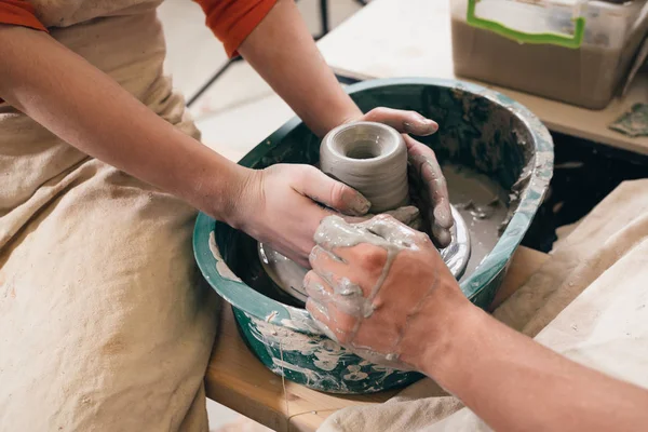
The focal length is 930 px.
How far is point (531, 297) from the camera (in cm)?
112.4
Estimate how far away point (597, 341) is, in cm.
90.6
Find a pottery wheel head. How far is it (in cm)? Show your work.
Location: (297, 273)
Edge pixels: (267, 273), (468, 245)
Apparent size = √((468 - 267)² + (273 - 245)²) = 203 px
Physical size ≈ 24.4 cm
Distance = focal length × physical size / apparent size = 930 × 24.4 / 203 = 111.8 cm
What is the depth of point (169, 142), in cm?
101.9
